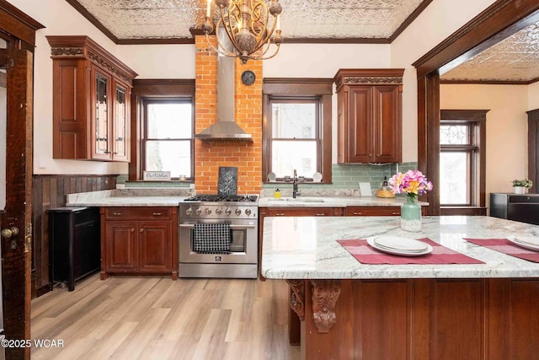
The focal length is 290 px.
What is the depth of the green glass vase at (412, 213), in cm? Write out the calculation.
Opposite edges: (411, 195), (411, 232)
Actual size ≈ 21.7 cm
Size in the image = 232 − 195 = 37 px
Distance = focal length × actual size ÷ size in the image = 290 × 21.7 ÷ 37 = 170.1 cm
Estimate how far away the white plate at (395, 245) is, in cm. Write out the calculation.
Opposite edges: (367, 243), (432, 249)
Actual size ≈ 29.5 cm
Size in the image = √((432 − 367)² + (249 − 243)²) = 65 px
Distance = focal length × actual size ÷ size in the image = 290 × 29.5 ÷ 65 = 131.6 cm
